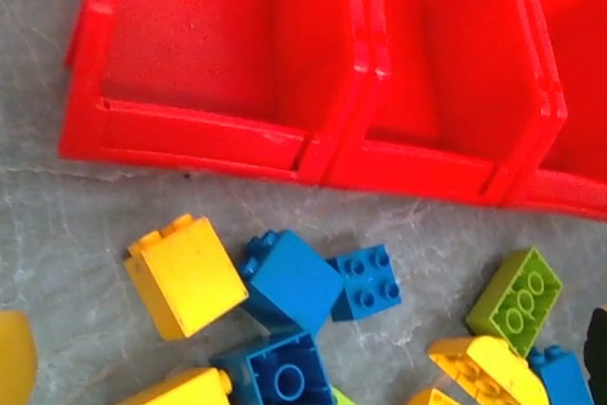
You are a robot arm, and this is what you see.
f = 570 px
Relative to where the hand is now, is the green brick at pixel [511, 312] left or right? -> Right
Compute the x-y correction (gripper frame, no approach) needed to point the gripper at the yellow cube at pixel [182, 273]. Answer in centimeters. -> 5.0 centimeters to the left and 8.0 centimeters down
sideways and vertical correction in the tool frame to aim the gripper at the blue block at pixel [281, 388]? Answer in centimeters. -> 0.9 centimeters to the left and 12.3 centimeters down
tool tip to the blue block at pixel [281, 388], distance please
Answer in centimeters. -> 15.4 centimeters
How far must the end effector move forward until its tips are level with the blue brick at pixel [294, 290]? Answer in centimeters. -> 12.4 centimeters
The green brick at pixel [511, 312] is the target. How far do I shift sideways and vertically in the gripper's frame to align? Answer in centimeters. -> 11.9 centimeters to the right and 16.5 centimeters down
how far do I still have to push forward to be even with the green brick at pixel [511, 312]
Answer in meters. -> 0.178 meters
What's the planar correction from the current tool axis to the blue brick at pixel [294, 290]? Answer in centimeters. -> 0.5 centimeters to the left and 10.1 centimeters down
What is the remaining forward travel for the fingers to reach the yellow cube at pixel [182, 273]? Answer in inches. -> 4.3 inches
